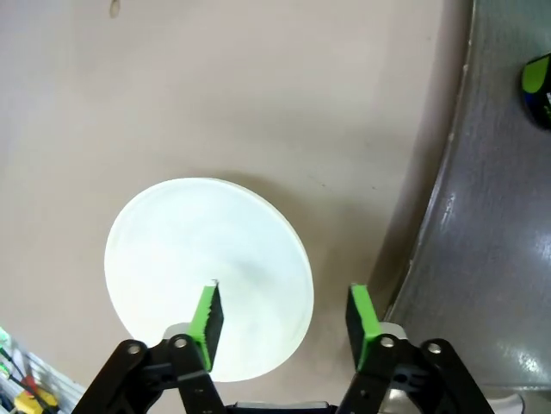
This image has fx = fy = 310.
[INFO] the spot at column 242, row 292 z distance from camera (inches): 6.6
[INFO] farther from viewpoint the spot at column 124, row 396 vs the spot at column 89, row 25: spot at column 89, row 25
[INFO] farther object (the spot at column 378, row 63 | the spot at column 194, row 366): spot at column 378, row 63
